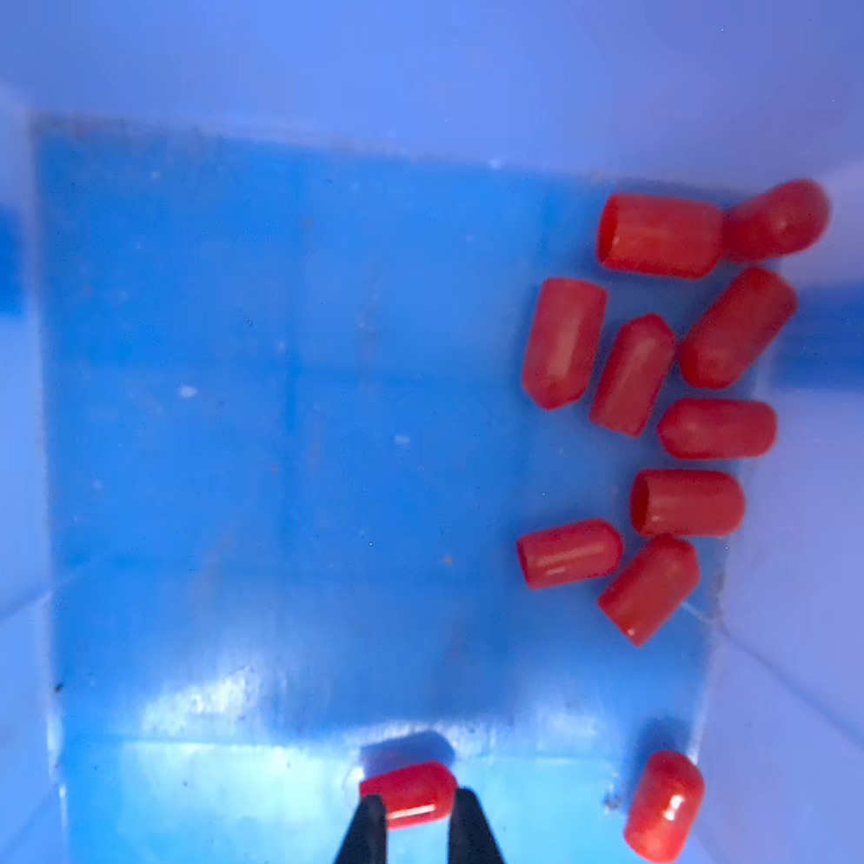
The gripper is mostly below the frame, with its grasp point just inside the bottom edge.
To face the blue bin near (89, 454) head-on, the arm should shift in its camera frame up.
To be level with the blue bin near (89, 454), the gripper must still advance 31 mm.
The TCP must translate sideways to align with the blue bin near (89, 454), by 59 mm left.
